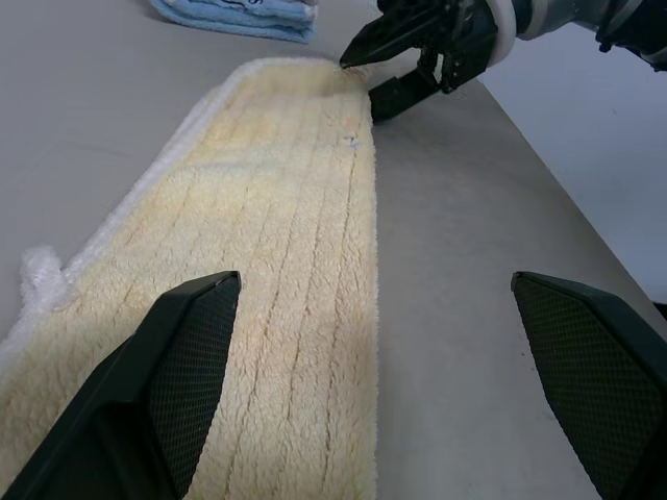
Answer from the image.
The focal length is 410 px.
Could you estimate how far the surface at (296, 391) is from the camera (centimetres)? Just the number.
12.9
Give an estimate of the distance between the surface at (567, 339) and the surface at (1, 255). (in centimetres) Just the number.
18.2
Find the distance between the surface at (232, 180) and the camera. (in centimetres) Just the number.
20.3
